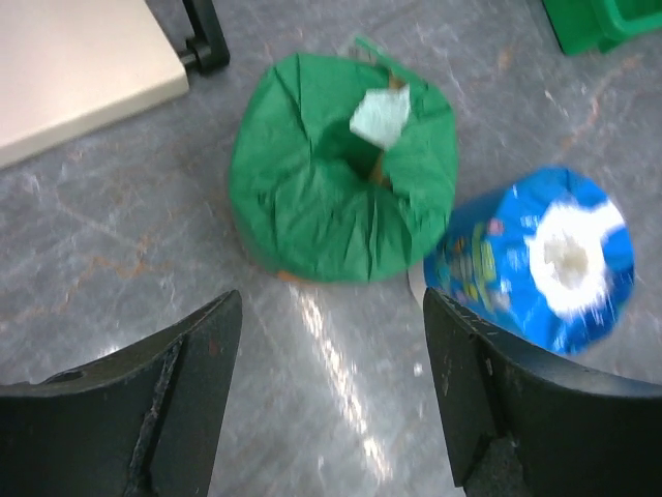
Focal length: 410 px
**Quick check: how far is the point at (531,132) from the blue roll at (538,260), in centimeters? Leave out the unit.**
19.8

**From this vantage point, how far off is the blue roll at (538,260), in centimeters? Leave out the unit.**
22.8

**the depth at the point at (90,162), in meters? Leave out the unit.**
0.263

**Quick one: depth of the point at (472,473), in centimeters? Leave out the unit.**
9.9

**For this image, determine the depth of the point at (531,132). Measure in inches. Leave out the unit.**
14.8

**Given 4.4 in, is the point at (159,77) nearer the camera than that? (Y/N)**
N

